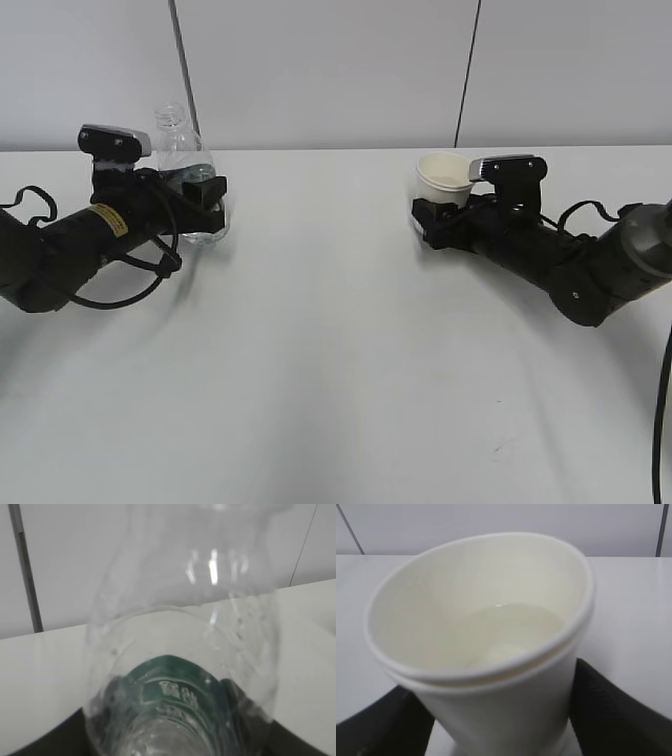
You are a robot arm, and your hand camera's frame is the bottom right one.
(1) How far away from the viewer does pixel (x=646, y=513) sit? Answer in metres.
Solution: 0.233
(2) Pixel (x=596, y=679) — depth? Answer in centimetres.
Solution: 9.4
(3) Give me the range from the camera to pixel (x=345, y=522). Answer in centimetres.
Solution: 38.5
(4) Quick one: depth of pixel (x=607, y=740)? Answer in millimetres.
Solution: 84
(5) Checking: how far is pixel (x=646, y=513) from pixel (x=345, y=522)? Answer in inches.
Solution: 15.7
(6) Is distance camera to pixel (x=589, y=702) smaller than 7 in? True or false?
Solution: true
